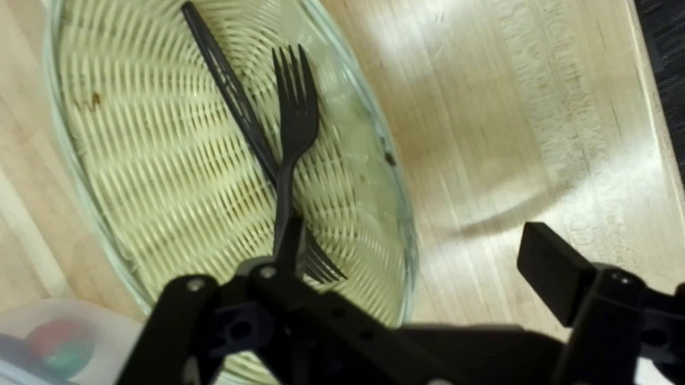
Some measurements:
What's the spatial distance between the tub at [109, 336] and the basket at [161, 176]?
roughly 167 millimeters
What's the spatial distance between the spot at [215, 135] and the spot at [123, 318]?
roughly 173 millimeters
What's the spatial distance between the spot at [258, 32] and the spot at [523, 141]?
roughly 149 millimeters
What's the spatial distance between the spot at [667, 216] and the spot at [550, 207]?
roughly 51 millimeters
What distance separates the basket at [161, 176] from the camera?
roughly 229 millimeters
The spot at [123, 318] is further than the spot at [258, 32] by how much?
roughly 88 millimeters
